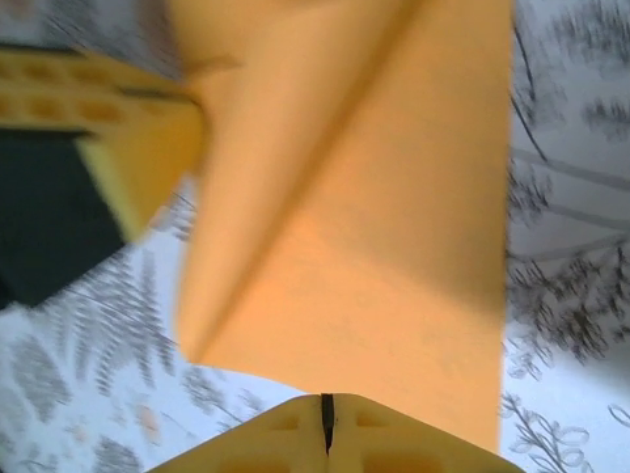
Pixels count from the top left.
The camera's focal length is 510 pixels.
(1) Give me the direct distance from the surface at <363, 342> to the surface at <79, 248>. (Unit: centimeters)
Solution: 7.8 centimetres
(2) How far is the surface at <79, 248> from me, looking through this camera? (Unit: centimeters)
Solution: 13.2 centimetres
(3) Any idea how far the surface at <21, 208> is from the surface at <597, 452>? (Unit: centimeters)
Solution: 13.6 centimetres
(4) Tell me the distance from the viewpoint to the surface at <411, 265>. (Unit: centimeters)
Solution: 12.0 centimetres
